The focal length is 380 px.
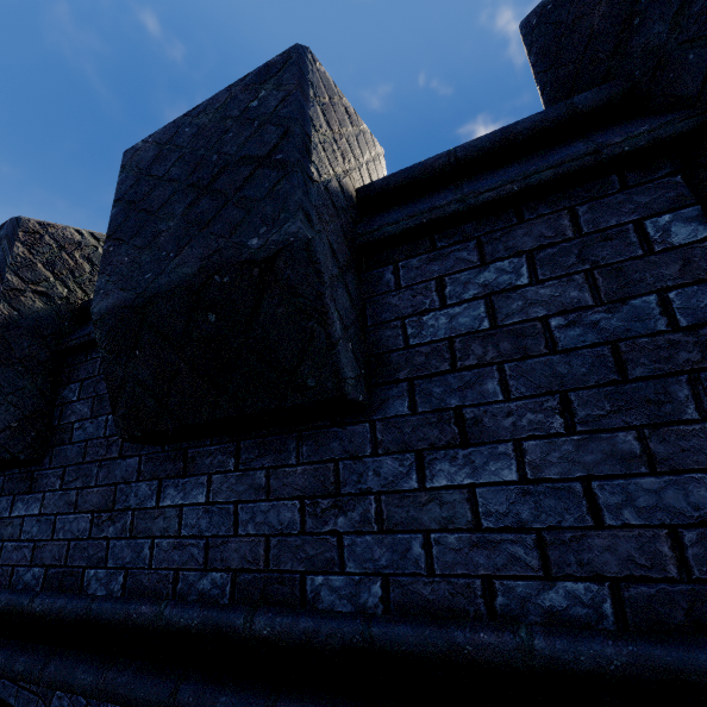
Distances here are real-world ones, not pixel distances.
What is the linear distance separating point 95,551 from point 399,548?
184 cm

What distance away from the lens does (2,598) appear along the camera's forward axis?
2.29 m

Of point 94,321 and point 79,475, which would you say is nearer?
point 94,321

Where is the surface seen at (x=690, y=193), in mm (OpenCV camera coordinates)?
(1220, -578, 1409)

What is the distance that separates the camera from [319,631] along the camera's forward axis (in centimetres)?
143

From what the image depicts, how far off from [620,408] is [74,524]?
2939 millimetres

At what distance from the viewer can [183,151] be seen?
2.08 meters

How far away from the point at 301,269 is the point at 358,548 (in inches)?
44.9

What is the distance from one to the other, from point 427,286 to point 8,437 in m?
2.86

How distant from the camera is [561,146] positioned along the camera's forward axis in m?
1.72

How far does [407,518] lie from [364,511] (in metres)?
0.18

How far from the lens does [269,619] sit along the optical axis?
5.01 feet

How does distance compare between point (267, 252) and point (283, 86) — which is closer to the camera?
point (267, 252)

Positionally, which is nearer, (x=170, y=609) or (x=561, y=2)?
(x=170, y=609)

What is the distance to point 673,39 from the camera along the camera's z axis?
152 centimetres

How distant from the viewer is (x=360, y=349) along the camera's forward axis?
1.70 m

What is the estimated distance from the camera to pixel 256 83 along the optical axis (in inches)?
77.4

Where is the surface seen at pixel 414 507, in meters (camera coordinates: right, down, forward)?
(0.24, 0.60, 1.48)

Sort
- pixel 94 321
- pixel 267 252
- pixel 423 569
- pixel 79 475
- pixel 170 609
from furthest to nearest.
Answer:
pixel 79 475
pixel 94 321
pixel 170 609
pixel 267 252
pixel 423 569

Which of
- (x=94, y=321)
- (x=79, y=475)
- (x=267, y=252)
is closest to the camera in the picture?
(x=267, y=252)

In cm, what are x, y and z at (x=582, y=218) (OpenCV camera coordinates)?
(91, -54, 155)

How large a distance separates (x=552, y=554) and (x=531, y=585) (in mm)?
125

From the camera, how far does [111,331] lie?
1.95 metres
